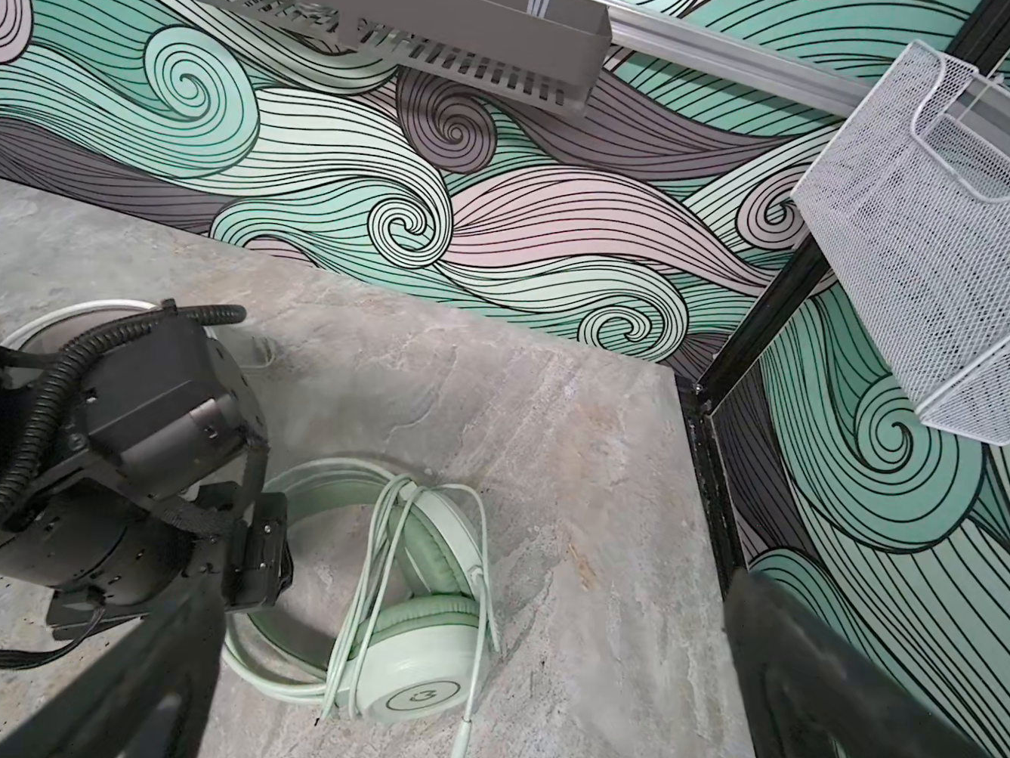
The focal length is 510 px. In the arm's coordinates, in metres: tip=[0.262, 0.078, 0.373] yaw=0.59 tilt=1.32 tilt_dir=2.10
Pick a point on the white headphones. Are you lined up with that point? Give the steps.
White headphones: at (427, 668)
Spot straight below the gripper: below the picture
Error right in the picture ≈ 0.039 m
Error up in the picture ≈ 0.068 m
Picture right, in the arm's axes = (cos(yaw), sin(yaw)) = (cos(0.59), sin(0.59)) = (0.831, 0.556)
Picture up, in the arm's axes = (-sin(yaw), cos(yaw)) = (-0.556, 0.831)
Move = error right × picture right + error up × picture up = 0.039 × (0.831, 0.556) + 0.068 × (-0.556, 0.831) = (-0.005, 0.078) m
New position = tip + move = (0.262, 0.078) + (-0.005, 0.078) = (0.257, 0.156) m
Length of the move = √((-0.005)² + 0.078²) = 0.078 m
Lined up (within 0.02 m)? 0.078 ≥ 0.02, so no
